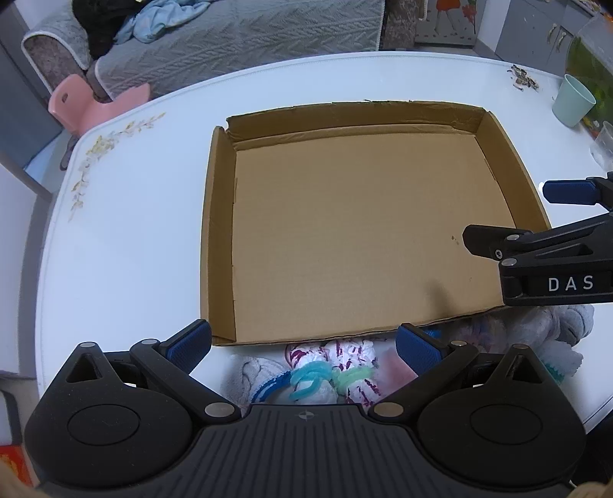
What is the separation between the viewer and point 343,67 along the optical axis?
34.3 centimetres

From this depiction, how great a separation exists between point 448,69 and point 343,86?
0.562ft

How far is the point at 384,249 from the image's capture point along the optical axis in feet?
0.792

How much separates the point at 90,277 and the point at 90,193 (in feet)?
0.471

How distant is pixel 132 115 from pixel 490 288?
0.567m

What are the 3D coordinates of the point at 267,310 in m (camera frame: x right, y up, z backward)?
(-0.031, -0.037, -0.234)

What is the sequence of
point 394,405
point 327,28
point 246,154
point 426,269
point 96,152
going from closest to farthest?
point 394,405
point 426,269
point 246,154
point 96,152
point 327,28

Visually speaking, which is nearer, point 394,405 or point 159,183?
point 394,405

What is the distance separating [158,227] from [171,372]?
262mm

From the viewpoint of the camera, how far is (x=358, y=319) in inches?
8.82

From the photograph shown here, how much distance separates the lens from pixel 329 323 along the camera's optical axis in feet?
0.739

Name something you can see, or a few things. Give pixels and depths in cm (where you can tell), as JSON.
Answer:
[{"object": "white table", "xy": [127, 249], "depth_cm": 29.1}, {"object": "mint green cup", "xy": [574, 100]}, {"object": "shallow open cardboard box", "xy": [222, 238]}]

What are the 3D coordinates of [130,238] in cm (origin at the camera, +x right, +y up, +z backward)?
(-20.9, 3.2, -29.6)

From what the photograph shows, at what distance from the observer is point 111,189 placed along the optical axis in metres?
0.329

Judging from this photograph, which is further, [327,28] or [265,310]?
[327,28]

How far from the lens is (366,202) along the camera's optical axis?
0.257 meters

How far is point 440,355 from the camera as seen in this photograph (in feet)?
0.309

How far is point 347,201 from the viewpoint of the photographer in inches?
10.21
